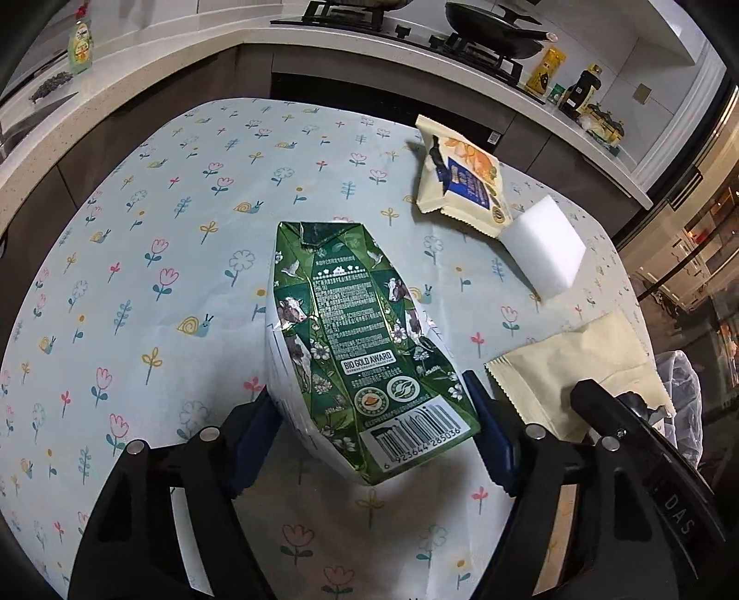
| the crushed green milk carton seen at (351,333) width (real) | 2.6 inches. |
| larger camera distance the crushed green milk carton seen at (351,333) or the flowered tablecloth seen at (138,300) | The flowered tablecloth. |
